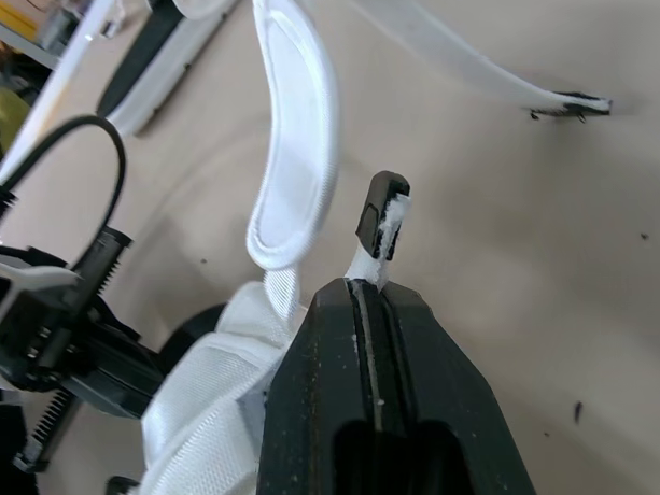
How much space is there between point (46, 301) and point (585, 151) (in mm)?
227

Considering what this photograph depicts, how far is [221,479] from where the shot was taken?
93 mm

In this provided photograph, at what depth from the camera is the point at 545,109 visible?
13.6 centimetres

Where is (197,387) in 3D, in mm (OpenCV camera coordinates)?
(-40, 43, 127)

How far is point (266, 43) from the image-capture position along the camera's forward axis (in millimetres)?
124

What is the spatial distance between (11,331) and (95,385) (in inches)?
1.74

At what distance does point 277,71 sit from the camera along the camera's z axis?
124 millimetres

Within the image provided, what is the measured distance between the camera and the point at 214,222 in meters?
0.25

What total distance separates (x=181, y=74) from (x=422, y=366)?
36.4 cm

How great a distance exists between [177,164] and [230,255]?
0.380 feet

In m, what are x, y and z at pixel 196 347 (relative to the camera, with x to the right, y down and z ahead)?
(-0.045, 0.034, 0.141)

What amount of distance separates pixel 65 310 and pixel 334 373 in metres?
0.18

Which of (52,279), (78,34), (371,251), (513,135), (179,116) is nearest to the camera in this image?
(371,251)

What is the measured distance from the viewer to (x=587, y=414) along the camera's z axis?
0.11 metres

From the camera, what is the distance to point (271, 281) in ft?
0.43

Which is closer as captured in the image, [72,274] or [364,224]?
[364,224]

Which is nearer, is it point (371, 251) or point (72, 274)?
point (371, 251)

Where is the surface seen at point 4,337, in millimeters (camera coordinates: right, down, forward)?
(-147, 41, 187)

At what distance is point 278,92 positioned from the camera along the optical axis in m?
0.13

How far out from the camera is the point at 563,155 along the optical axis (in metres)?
0.13

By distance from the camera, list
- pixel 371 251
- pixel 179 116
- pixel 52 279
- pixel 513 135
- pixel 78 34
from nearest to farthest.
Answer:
pixel 371 251 < pixel 513 135 < pixel 52 279 < pixel 179 116 < pixel 78 34

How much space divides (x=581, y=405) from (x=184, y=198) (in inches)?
9.96

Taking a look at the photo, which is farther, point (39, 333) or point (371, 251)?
point (39, 333)
